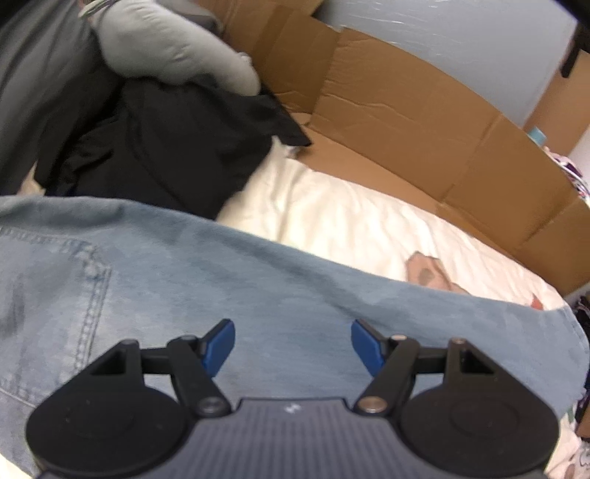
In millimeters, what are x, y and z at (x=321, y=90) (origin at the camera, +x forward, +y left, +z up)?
(422, -44, 303)

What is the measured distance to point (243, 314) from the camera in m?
0.21

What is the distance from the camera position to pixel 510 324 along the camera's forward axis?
12.03 inches

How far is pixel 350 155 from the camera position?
0.47m

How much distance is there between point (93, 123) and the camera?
20.6 cm

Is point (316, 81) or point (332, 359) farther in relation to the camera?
point (316, 81)

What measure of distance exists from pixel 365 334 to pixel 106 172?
25.8cm

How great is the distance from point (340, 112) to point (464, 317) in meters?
0.40

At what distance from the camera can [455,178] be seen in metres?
0.42

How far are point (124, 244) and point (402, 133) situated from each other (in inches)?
17.88

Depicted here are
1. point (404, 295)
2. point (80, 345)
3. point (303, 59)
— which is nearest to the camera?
point (80, 345)

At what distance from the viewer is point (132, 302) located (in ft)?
0.60

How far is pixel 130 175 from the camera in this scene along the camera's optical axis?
8.18 inches

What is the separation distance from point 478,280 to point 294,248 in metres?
0.29

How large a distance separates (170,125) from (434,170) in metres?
0.43

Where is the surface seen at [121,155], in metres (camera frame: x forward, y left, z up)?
(0.208, 0.168, 0.099)

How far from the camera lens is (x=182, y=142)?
0.22 meters

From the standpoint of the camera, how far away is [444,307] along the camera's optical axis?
285 mm

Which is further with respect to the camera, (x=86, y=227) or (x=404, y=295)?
(x=404, y=295)

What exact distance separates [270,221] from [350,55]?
334 mm

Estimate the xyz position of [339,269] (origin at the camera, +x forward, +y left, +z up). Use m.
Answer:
(0.267, -0.042, -0.011)

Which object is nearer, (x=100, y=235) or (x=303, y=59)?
(x=100, y=235)

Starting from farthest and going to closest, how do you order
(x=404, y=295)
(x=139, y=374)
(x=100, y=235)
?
(x=404, y=295)
(x=100, y=235)
(x=139, y=374)
